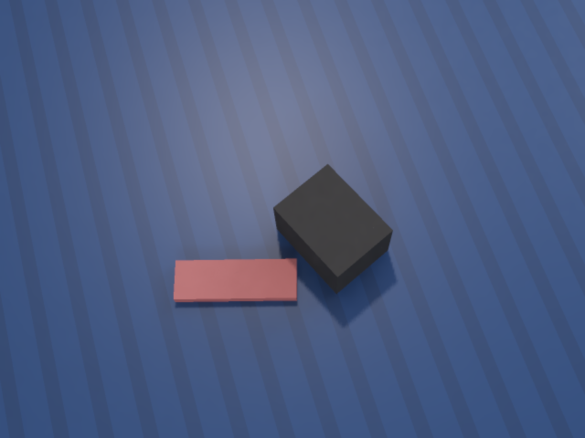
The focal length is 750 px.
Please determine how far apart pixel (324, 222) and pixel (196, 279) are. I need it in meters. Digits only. 0.11
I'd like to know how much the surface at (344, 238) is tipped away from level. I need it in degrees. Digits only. 0
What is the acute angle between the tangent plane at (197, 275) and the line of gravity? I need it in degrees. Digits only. 90
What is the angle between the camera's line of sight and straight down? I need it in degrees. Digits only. 21
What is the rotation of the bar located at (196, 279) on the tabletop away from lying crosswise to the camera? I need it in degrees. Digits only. 0
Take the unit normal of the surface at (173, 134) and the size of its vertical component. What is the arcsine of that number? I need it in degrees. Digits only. 90
